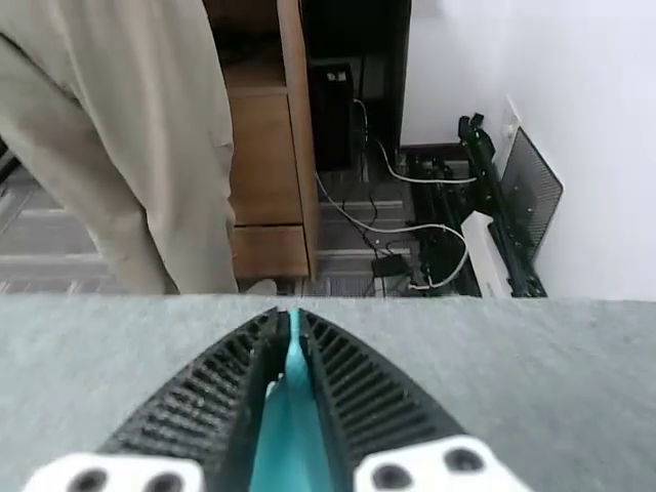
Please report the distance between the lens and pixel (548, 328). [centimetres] 37.7
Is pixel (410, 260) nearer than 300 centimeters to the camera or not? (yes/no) Yes
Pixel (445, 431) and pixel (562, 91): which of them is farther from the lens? pixel (562, 91)
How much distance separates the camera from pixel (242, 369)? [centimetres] 10.5
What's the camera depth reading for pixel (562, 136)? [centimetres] 92.0
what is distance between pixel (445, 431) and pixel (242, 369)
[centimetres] 4.5
